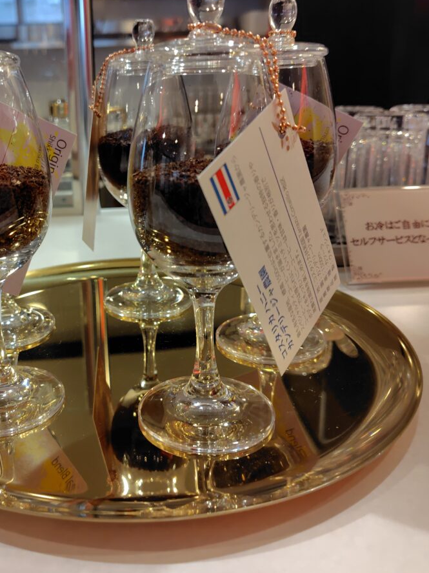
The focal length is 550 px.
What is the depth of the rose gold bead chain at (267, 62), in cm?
19.3
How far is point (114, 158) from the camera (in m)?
0.315
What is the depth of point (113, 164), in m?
0.315
